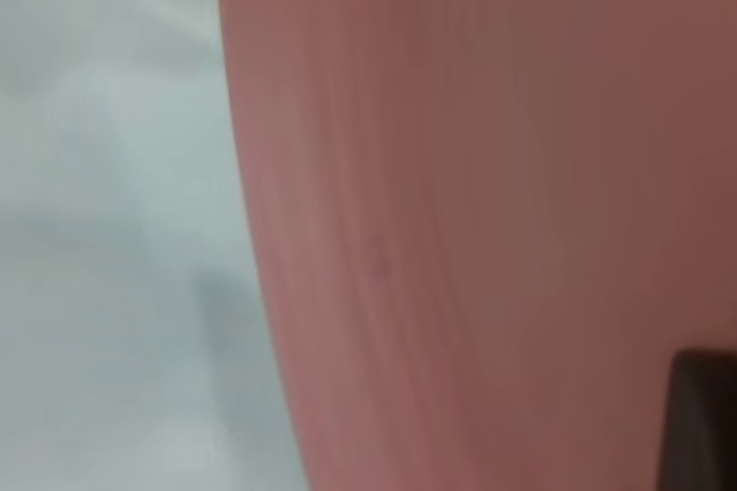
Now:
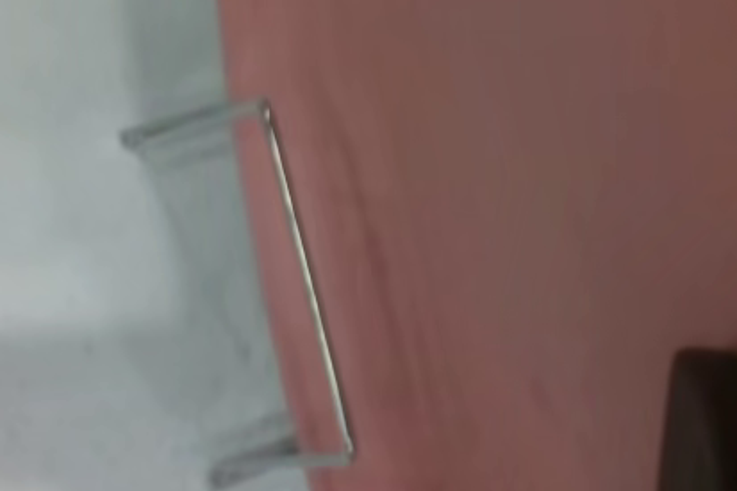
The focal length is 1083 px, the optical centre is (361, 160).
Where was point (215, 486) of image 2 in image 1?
out of view
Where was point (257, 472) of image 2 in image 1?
out of view
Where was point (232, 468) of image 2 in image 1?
out of view
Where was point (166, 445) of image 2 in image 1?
out of view
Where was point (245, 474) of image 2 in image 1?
out of view
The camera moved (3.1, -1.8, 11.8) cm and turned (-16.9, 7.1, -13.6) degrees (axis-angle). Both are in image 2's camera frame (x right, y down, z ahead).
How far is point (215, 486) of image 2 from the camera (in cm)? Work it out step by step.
In image 1: out of view, so can't triangulate
Estimated depth ≈ 26.9 cm
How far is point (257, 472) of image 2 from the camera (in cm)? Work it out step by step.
In image 1: out of view, so can't triangulate
Estimated depth ≈ 27.3 cm
